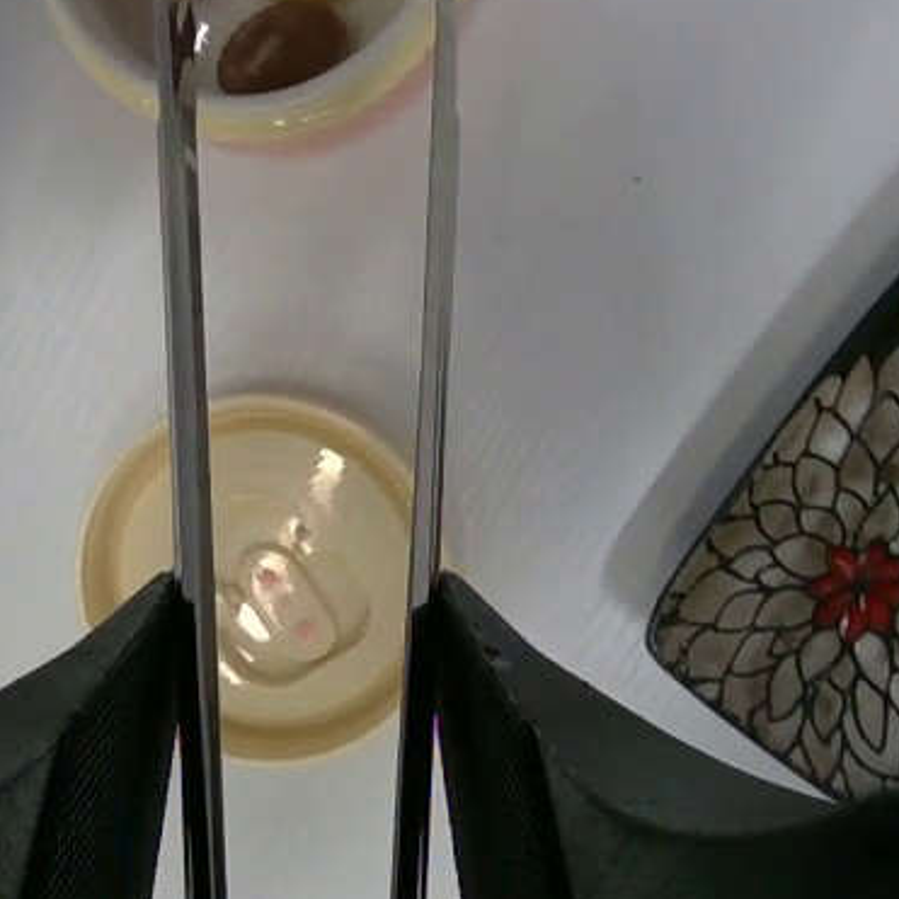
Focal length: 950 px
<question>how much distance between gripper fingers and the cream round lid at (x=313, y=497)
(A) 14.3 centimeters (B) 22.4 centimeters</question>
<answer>(A) 14.3 centimeters</answer>
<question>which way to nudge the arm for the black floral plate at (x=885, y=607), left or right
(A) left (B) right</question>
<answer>(B) right</answer>
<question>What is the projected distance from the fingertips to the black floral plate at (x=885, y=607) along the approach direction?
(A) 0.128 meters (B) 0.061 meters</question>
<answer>(B) 0.061 meters</answer>
